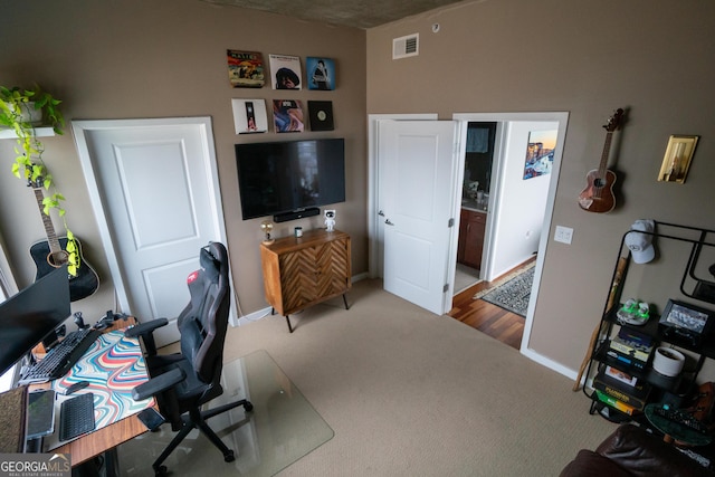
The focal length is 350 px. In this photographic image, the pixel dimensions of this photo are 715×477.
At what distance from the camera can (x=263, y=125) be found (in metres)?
3.08

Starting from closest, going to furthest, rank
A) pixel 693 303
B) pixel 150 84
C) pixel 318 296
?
pixel 693 303 < pixel 150 84 < pixel 318 296

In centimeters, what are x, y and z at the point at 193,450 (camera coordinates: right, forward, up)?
(-101, 217, -131)

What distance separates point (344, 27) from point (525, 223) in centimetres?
318

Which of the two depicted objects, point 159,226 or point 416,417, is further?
point 159,226

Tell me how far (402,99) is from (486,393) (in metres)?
2.68

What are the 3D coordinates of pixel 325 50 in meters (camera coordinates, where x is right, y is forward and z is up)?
(-0.30, 3.33, 1.78)

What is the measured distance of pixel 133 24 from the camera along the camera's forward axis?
237cm

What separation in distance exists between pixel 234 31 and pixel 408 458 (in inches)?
129

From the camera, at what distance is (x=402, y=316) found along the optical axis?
3.61 m

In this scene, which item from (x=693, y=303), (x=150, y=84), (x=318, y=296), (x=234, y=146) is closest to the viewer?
(x=693, y=303)

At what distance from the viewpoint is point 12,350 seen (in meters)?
1.56

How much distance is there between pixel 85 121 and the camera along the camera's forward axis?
235 cm

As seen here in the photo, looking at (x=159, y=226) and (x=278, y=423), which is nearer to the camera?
(x=278, y=423)

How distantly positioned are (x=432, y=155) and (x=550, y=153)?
85.5 inches

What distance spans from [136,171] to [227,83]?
99 centimetres

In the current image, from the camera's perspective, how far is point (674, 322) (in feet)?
6.73

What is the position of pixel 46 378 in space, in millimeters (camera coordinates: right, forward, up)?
(-1469, 1657, -659)

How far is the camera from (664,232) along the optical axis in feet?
6.93

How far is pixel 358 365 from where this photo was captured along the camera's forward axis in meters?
2.90

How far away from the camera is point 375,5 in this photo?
2732 millimetres

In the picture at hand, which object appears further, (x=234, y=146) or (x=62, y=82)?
(x=234, y=146)

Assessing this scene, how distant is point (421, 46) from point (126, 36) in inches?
89.5
